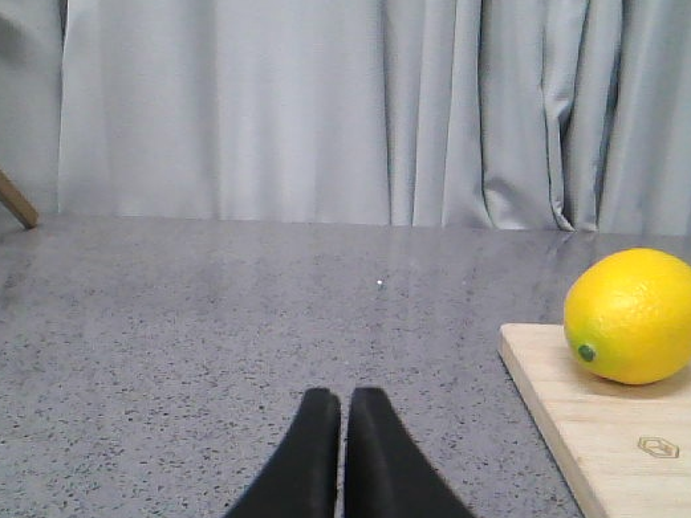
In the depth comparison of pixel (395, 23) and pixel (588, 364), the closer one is pixel (588, 364).
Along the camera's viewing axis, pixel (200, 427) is 0.33 m out.
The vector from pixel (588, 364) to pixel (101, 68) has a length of 0.58 m.
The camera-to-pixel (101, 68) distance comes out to 0.69 m.
